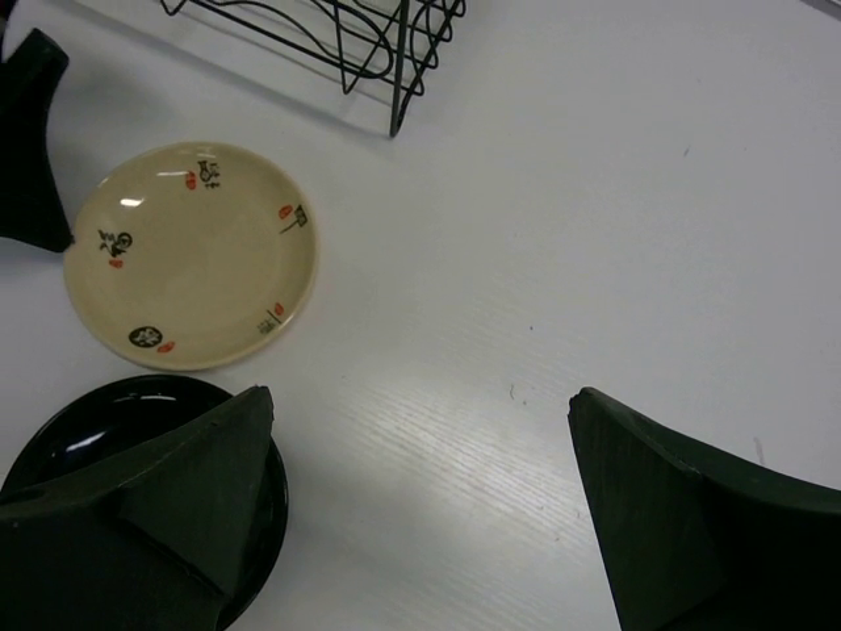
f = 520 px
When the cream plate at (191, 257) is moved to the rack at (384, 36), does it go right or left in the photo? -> right
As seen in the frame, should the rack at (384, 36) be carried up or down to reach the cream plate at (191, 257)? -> down
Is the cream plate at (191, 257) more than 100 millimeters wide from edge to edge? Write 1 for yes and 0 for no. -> 1
